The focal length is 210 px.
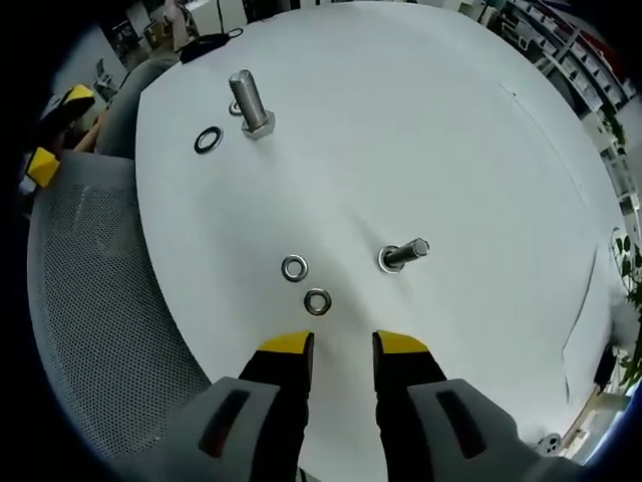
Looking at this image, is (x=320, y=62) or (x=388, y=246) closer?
(x=388, y=246)

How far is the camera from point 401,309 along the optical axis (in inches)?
5.71

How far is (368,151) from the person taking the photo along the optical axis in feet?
0.56

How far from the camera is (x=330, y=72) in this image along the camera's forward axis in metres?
0.20

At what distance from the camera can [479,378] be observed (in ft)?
0.43

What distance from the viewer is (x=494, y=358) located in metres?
0.13

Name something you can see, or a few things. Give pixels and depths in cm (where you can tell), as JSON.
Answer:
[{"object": "bigger bolt", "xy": [249, 101], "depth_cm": 13.6}, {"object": "small threaded stud", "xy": [403, 252], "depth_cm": 11.3}, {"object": "white table", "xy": [421, 121], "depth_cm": 18.1}, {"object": "grey mesh chair", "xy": [101, 301]}, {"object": "dark washer", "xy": [209, 139], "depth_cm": 17.7}]

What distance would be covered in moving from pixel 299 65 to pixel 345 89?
8.4 cm

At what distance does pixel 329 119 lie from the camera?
17.9cm

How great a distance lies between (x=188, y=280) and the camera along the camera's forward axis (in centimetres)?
14.8

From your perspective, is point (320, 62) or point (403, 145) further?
point (320, 62)

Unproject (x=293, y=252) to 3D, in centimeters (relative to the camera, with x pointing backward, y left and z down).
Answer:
(-15.3, 3.0, 0.9)

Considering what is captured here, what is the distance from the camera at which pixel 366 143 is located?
0.17 m

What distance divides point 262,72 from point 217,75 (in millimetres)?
83

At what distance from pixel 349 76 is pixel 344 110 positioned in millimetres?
66

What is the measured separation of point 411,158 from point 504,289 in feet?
0.49

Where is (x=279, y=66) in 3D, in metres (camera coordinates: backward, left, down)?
(-0.202, 0.072, -0.226)
